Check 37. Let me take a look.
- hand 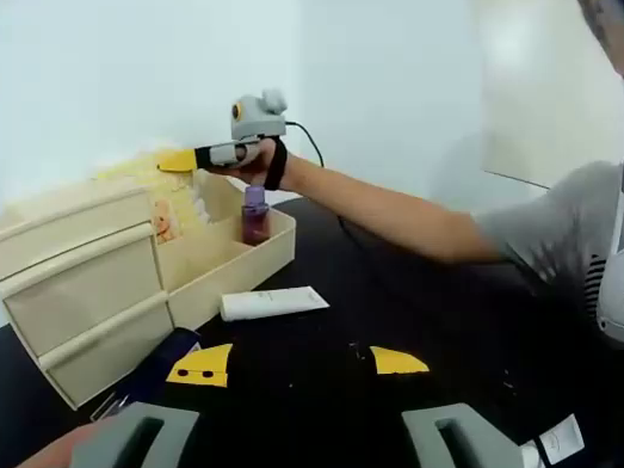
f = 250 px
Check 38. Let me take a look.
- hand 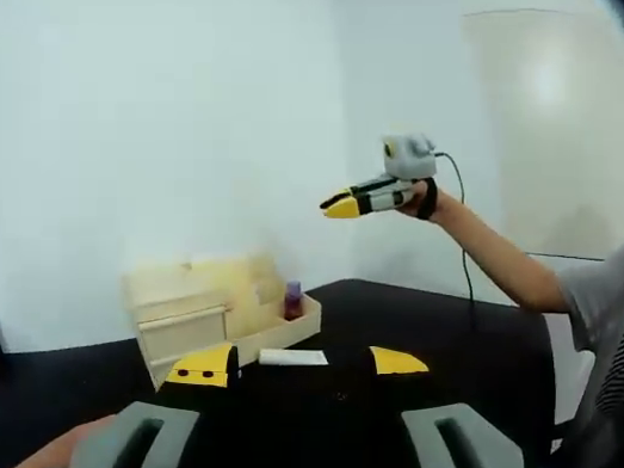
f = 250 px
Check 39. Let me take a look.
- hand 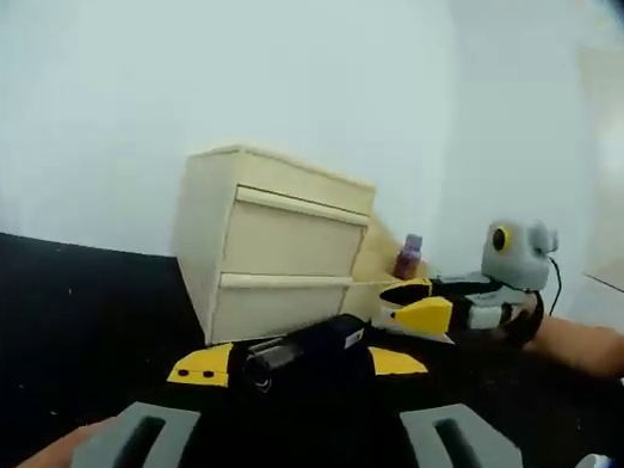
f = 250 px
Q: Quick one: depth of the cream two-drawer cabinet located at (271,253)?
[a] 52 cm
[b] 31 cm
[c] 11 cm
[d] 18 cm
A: d
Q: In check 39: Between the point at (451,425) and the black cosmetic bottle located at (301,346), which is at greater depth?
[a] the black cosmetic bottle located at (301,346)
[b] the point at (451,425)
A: a
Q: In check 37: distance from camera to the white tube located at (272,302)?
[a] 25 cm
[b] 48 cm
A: a
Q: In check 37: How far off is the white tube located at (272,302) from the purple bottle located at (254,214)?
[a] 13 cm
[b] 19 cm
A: a
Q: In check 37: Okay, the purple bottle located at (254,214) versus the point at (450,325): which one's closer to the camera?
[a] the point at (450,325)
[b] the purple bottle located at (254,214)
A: a
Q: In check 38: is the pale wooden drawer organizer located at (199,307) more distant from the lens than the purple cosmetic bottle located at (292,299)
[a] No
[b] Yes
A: a
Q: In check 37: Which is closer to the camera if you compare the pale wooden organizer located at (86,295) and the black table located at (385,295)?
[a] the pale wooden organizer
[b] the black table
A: a
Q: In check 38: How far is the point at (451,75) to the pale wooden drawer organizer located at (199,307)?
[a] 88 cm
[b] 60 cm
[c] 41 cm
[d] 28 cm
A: a
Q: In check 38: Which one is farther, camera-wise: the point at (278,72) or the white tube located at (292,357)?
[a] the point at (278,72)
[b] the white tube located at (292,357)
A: a
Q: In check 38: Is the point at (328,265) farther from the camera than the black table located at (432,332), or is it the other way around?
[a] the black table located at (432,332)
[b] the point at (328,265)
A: b
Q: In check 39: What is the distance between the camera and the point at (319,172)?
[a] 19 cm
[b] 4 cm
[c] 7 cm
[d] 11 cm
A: a
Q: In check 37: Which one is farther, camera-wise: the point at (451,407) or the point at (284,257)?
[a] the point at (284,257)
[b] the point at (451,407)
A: a
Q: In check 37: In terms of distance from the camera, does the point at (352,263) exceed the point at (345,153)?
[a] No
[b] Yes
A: a
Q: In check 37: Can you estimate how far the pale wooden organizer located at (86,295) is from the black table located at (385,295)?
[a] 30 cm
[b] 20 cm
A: a
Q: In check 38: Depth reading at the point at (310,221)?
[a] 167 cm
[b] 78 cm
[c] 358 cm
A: b
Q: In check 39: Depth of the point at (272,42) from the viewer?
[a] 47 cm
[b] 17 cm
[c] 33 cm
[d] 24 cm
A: c
